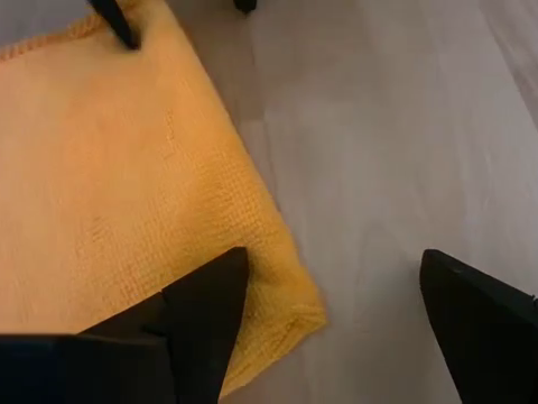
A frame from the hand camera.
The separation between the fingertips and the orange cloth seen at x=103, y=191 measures 82 millimetres.
